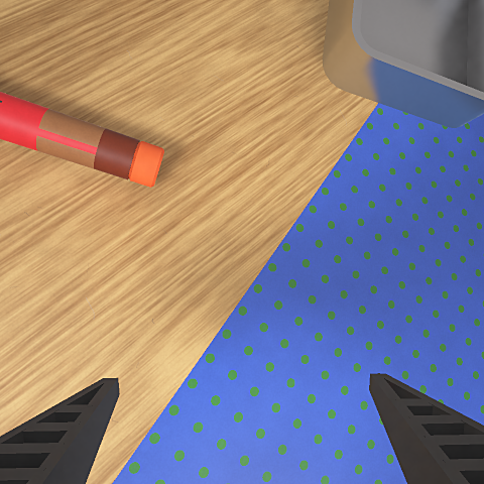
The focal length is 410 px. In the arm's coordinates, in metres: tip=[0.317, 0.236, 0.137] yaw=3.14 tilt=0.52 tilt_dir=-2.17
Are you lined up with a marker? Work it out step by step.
Marker: pixel (43, 129)
Where the gripper would land: (202, 363)
Offset right in the picture ≈ -0.062 m
Offset up in the picture ≈ 0.087 m
Picture right, in the arm's axes = (cos(yaw), sin(yaw)) = (cos(3.14), sin(3.14)) = (-1.000, 0.002)
Picture up, in the arm's axes = (-sin(yaw), cos(yaw)) = (-0.002, -1.000)
Move = offset right × picture right + offset up × picture up = -0.062 × (-1.000, 0.002) + 0.087 × (-0.002, -1.000) = (0.062, -0.087) m
Target = tip + move = (0.317, 0.236) + (0.062, -0.087) = (0.379, 0.149) m
Distance to move = √(0.062² + (-0.087)²) = 0.107 m
Lined up (within 0.02 m)? 0.107 ≥ 0.02, so no
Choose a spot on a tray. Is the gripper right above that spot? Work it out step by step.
Tray: pixel (428, 43)
Where the gripper would land: (202, 363)
Offset right in the picture ≈ 0.132 m
Offset up in the picture ≈ 0.172 m
Picture right, in the arm's axes = (cos(yaw), sin(yaw)) = (cos(3.14), sin(3.14)) = (-1.000, 0.002)
Picture up, in the arm's axes = (-sin(yaw), cos(yaw)) = (-0.002, -1.000)
Move = offset right × picture right + offset up × picture up = 0.132 × (-1.000, 0.002) + 0.172 × (-0.002, -1.000) = (-0.132, -0.172) m
Target = tip + move = (0.317, 0.236) + (-0.132, -0.172) = (0.185, 0.064) m
Distance to move = √((-0.132)² + (-0.172)²) = 0.217 m
Lined up (within 0.02 m)? 0.217 ≥ 0.02, so no
